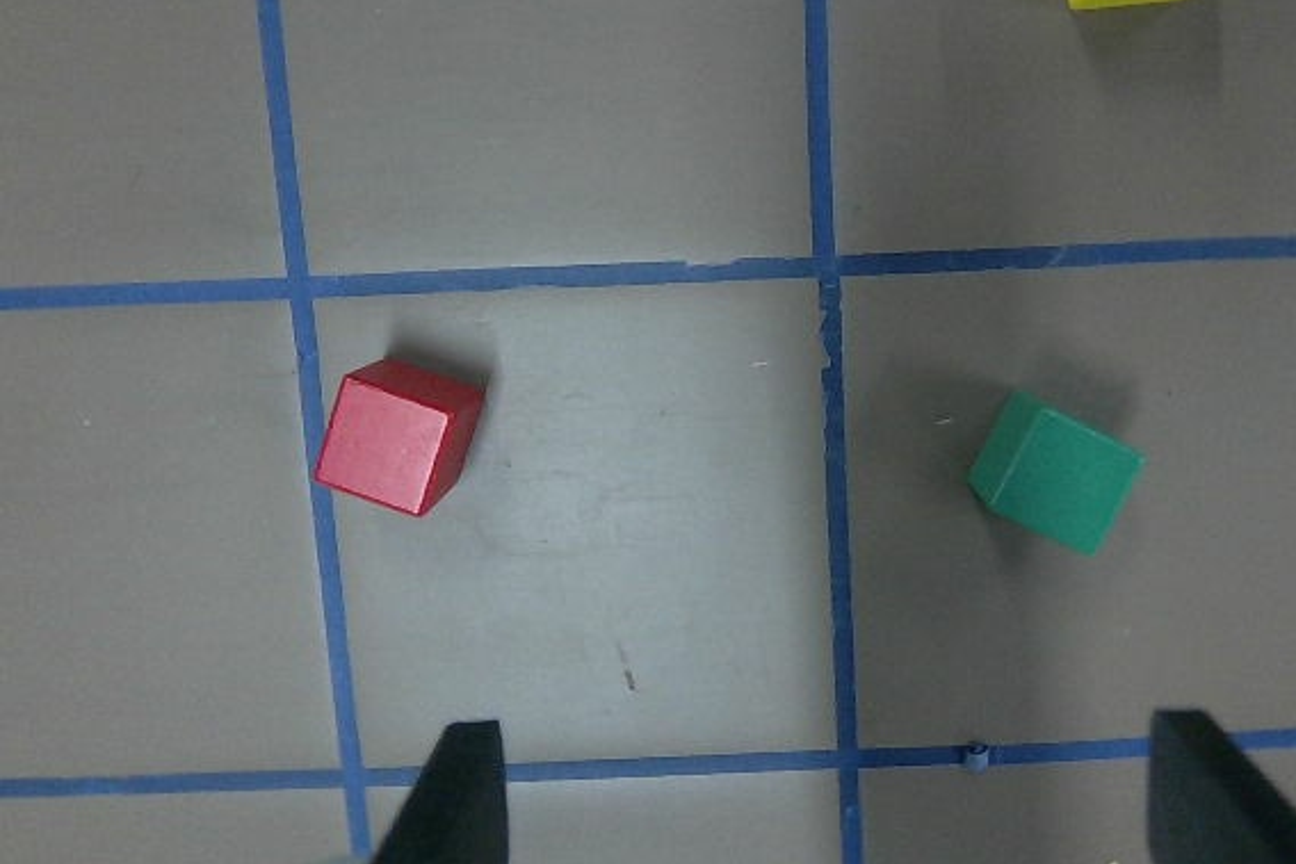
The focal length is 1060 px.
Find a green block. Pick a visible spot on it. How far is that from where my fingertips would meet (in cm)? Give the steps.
Where the fingertips would meet: pixel (818, 739), depth ≈ 16.0 cm
Green block: pixel (1053, 475), depth ≈ 43.8 cm
Forward = object depth - fingertip depth = 43.8 - 16.0 = 27.8 cm
Right of the fingertips ≈ 11.8 cm
Down from the fingertips ≈ -1.0 cm
Straight-line distance = √(forward² + right² + down²) = √(27.8² + 11.8² + (-1.0)²) = 30.2 cm
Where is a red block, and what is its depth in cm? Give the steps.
Position in the image: (402, 422)
Edge pixels: (332, 412), (464, 456)
Size in the image = √((464 - 332)² + (456 - 412)²) = 139 px
True size ≈ 5.9 cm
Distance = focal length · true size / size in the image = 1060 · 5.9 / 139 = 45.0 cm
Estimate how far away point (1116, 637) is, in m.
0.50
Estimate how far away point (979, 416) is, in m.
0.49
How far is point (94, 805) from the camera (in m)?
0.52
